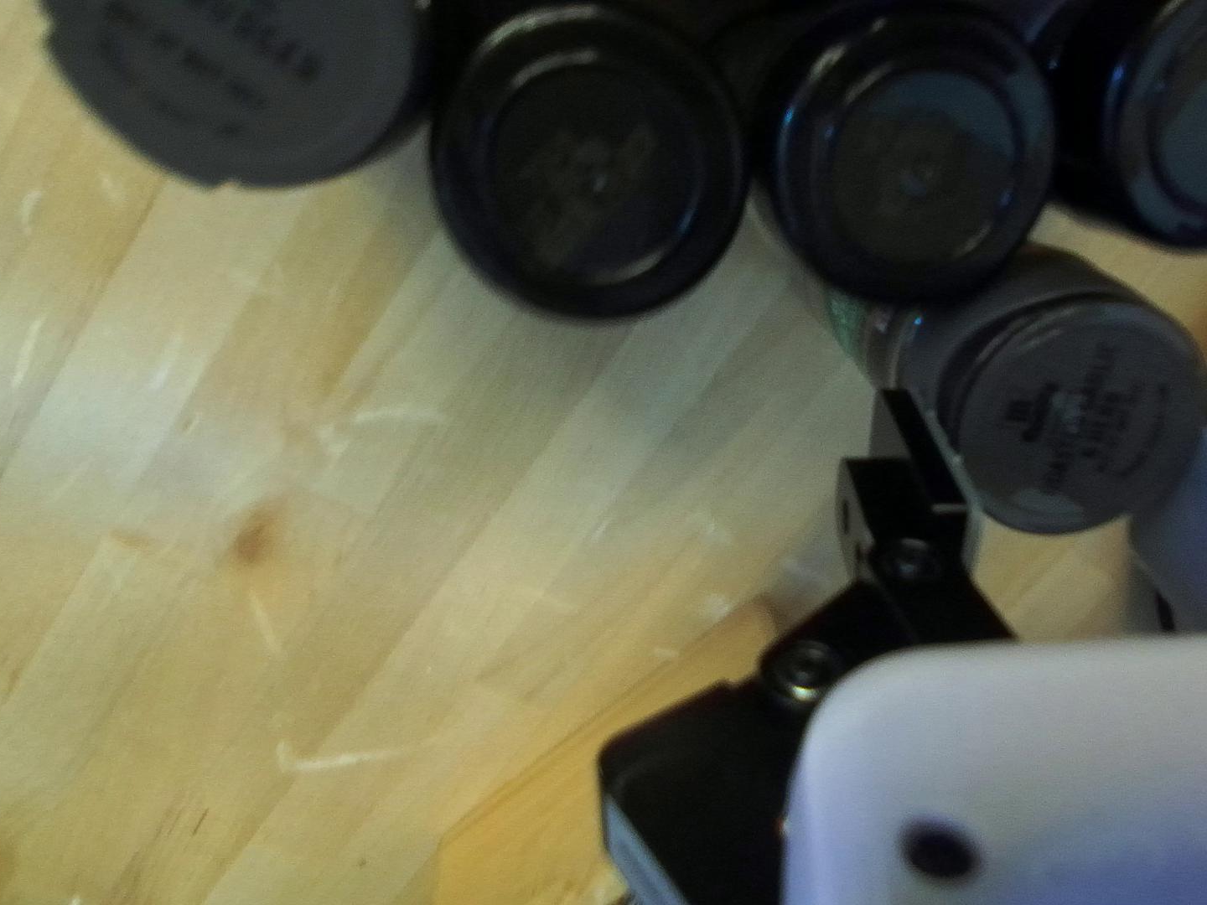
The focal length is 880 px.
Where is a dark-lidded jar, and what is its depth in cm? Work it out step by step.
Location: (1049, 369)
Endpoints: (945, 437), (1121, 284)
Apparent span = sqrt((1121 - 945)^2 + (437 - 284)^2) = 233 px
Actual span: about 3.5 cm
Distance from the camera = focal length * actual span / apparent span = 880 * 3.5 / 233 = 13.2 cm
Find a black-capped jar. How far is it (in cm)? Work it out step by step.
Location: (586, 130)
Endpoints: (432, 157), (744, 160)
Apparent span = sqrt((744 - 432)^2 + (160 - 157)^2) = 312 px
Actual span: about 4.3 cm
Distance from the camera = focal length * actual span / apparent span = 880 * 4.3 / 312 = 12.1 cm
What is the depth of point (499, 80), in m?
0.113
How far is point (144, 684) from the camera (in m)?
0.267
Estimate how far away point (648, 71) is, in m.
0.116
